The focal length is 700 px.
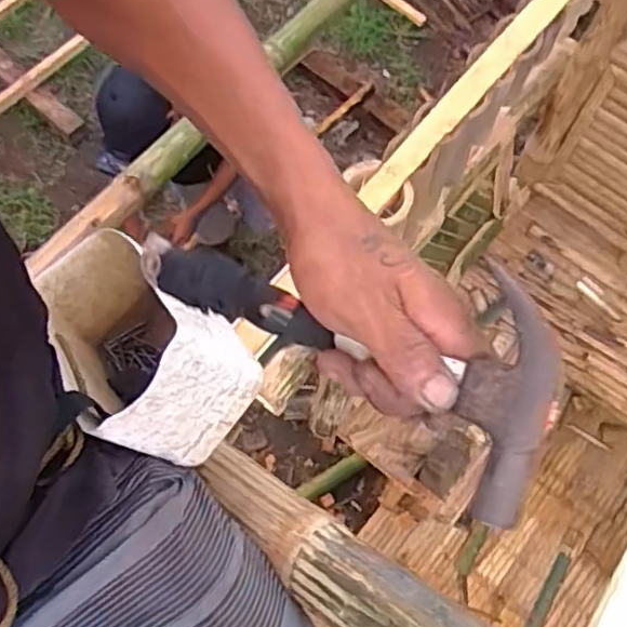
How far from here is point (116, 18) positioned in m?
0.356

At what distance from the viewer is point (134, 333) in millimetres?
682

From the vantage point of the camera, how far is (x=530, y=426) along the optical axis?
0.968 feet

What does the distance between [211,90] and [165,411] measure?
10.28 inches

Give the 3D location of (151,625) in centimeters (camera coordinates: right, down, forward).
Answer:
(-11.2, 21.6, 48.1)

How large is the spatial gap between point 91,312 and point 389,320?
42.9cm

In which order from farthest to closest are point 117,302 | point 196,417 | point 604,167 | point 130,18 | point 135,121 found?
point 604,167, point 135,121, point 117,302, point 196,417, point 130,18

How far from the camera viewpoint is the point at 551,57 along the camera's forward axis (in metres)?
2.027

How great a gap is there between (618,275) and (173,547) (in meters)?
2.234

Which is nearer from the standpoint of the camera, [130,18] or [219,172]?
[130,18]

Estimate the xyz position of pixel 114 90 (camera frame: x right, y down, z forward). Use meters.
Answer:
(-0.490, -0.548, 1.744)

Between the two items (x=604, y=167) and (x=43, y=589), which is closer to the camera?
(x=43, y=589)

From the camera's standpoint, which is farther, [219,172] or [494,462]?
[219,172]

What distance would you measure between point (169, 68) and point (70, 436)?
0.291 m

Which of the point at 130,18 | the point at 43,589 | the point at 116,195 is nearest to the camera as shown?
the point at 130,18

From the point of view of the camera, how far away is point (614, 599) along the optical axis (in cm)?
40.1

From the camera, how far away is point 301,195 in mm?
327

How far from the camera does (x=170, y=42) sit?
0.346m

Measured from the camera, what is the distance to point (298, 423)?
9.534ft

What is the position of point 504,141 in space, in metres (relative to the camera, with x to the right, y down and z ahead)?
(0.544, -0.491, 2.022)

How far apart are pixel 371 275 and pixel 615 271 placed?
2327 mm

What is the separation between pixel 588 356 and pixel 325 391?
1032 mm

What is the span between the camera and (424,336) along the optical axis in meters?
0.313
